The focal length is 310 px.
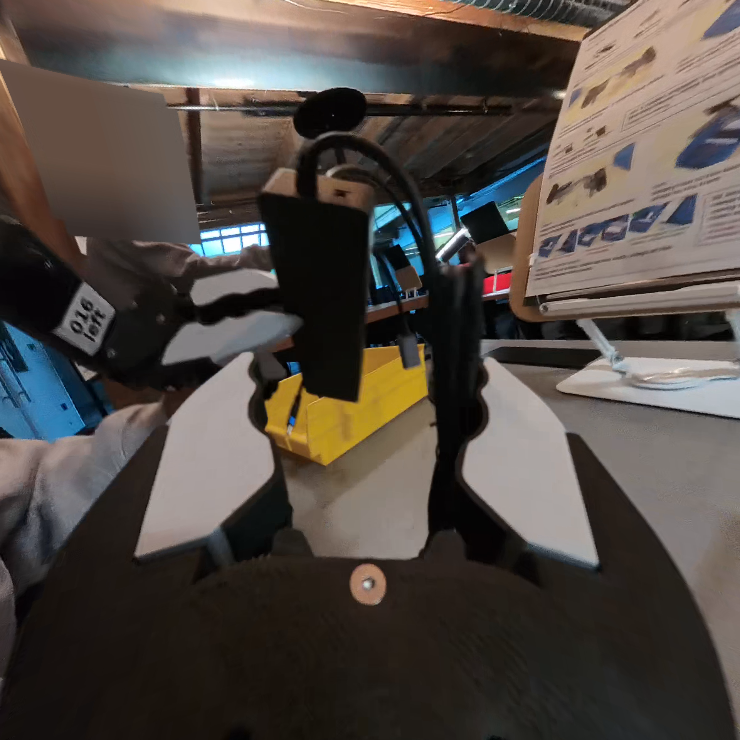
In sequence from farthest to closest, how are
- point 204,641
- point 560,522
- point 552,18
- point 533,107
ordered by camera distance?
1. point 533,107
2. point 552,18
3. point 560,522
4. point 204,641

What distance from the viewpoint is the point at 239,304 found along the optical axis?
212mm

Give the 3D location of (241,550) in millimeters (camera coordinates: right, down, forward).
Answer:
(-28, 39, 67)

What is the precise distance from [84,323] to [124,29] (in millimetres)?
2624

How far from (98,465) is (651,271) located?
0.60 metres

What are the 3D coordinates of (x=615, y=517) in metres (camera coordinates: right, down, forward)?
(0.052, 0.031, 0.066)

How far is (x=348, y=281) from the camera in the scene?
0.16m

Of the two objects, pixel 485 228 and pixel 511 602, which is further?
pixel 485 228

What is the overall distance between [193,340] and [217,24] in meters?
2.80

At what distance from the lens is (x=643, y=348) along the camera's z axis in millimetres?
570

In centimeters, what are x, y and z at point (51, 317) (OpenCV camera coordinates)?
(-18.6, -3.1, 18.1)

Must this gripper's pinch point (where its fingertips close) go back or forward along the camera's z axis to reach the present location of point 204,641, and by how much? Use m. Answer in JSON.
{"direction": "back", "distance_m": 0.102}

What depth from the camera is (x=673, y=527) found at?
233 mm

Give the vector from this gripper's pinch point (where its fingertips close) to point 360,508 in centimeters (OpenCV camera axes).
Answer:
(-1.0, 16.3, 20.3)

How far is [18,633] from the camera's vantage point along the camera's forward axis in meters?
0.25

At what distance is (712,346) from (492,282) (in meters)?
1.88

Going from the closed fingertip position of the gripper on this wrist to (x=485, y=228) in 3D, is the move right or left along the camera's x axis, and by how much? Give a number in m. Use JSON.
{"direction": "right", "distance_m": 0.761}

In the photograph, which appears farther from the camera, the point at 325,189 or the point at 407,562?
the point at 325,189

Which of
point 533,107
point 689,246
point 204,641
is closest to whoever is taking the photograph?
point 204,641

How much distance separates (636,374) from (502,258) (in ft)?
6.17

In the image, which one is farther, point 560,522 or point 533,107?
point 533,107

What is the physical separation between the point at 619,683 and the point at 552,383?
1.836 ft

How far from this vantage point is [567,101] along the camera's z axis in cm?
48.3

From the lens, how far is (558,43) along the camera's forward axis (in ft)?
10.83

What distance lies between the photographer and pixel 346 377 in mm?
208

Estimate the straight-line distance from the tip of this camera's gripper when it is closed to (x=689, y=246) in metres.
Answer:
0.40

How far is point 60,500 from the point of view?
284 millimetres
